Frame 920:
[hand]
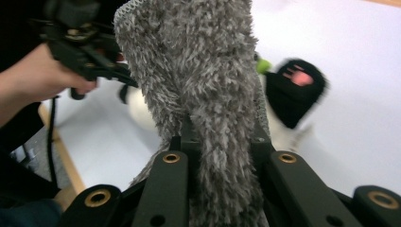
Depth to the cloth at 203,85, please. About 3.1 inches
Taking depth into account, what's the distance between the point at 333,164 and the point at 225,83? About 8.4 inches
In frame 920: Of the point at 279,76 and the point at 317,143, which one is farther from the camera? The point at 317,143
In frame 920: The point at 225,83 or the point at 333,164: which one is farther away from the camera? The point at 333,164
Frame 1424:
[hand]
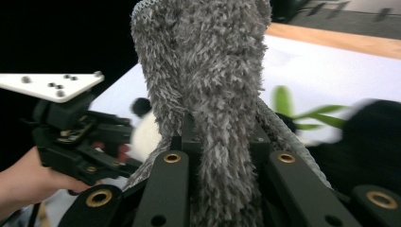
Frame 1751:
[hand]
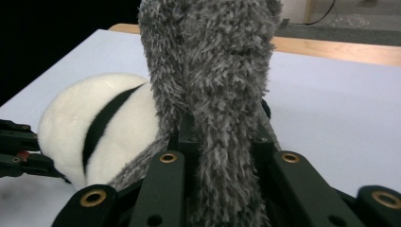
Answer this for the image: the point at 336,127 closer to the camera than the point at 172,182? No
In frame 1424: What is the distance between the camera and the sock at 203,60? About 3.2 inches
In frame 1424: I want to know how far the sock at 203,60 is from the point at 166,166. About 1.6 inches
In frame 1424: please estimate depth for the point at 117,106 About 17.1 inches
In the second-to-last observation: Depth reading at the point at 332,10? About 54.8 inches
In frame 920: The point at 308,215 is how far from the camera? About 1.9 inches
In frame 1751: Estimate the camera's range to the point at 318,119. About 9.6 inches
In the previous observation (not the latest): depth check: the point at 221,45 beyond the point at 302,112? No
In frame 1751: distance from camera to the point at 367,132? About 8.7 inches
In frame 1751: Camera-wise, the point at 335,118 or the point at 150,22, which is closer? The point at 150,22
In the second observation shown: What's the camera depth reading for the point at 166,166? About 2.7 inches
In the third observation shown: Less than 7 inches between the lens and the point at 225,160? Yes
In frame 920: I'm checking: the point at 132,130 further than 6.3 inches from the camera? Yes
